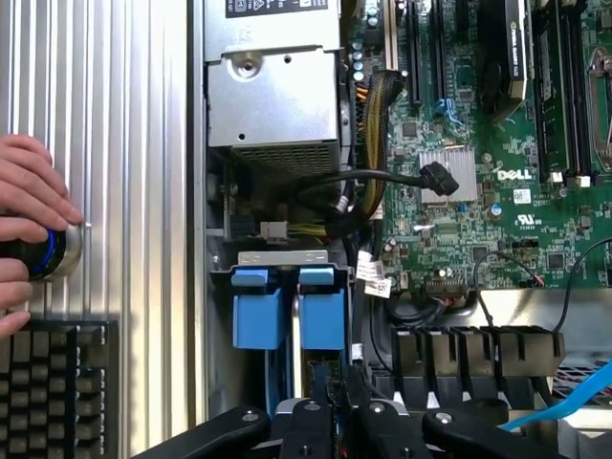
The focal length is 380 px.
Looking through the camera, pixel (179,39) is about 37.4cm away.
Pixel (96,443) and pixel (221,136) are 30.4cm apart.
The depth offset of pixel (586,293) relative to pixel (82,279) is -6.0cm.
